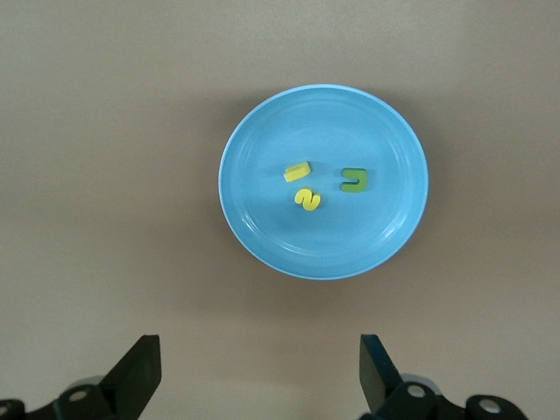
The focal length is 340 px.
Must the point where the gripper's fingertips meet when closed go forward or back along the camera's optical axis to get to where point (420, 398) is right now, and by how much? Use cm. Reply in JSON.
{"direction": "back", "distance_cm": 6.4}

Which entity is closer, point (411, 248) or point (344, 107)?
point (344, 107)

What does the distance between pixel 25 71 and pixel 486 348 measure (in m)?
0.59

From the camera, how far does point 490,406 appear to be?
0.308ft

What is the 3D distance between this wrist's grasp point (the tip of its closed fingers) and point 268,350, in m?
0.30

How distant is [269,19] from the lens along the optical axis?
0.941 feet

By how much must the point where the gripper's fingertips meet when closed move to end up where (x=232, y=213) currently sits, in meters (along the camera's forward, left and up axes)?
(0.179, 0.041, 0.062)

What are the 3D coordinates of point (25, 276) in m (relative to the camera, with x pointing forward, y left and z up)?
(0.431, 0.330, -0.081)

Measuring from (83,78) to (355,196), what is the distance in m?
0.29

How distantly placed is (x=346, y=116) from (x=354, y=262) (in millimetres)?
149

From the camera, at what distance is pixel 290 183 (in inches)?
13.42

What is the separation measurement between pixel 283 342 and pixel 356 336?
94 mm

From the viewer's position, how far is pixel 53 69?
1.051 feet

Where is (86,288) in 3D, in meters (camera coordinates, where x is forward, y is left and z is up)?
(0.430, 0.251, -0.095)

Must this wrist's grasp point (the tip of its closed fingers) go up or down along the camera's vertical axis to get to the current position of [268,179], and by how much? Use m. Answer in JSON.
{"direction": "up", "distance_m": 0.096}

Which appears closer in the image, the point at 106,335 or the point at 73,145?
the point at 73,145

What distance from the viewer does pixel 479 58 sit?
0.934ft

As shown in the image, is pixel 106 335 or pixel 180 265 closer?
pixel 180 265

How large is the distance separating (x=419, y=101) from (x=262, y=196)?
0.17 m

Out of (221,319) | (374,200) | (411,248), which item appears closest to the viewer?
(374,200)

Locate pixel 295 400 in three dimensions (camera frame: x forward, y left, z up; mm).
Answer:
(479, -18, -265)

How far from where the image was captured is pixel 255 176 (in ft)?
1.11

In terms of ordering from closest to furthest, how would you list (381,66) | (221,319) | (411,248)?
(381,66)
(411,248)
(221,319)

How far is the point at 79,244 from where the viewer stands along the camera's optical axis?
403mm

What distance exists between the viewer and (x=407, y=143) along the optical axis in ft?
1.00

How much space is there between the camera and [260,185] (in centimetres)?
34.3

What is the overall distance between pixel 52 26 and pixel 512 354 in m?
0.61
